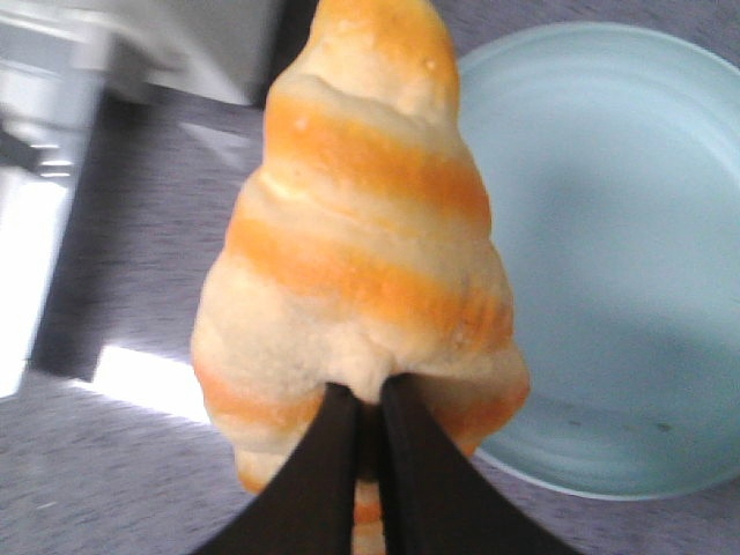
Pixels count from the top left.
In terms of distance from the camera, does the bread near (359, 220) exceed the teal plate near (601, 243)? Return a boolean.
False
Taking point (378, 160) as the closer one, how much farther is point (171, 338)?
17.7 centimetres.
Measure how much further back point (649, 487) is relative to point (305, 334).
13.2 centimetres.
